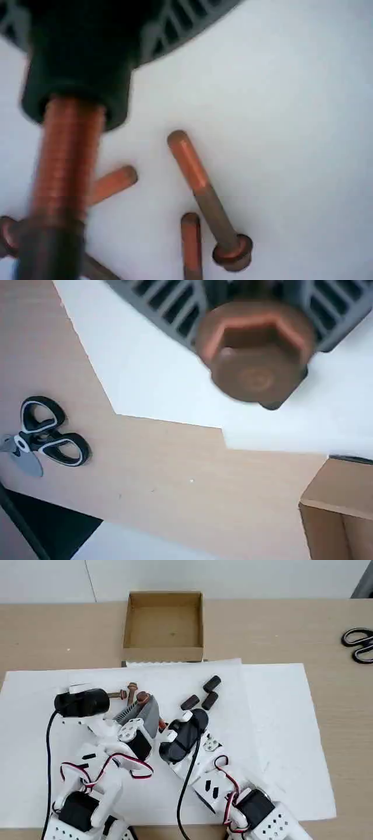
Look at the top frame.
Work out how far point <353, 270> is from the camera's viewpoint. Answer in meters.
0.200 meters.
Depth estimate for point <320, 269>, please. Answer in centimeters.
20.1 centimeters.
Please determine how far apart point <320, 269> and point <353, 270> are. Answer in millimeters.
26 millimeters.
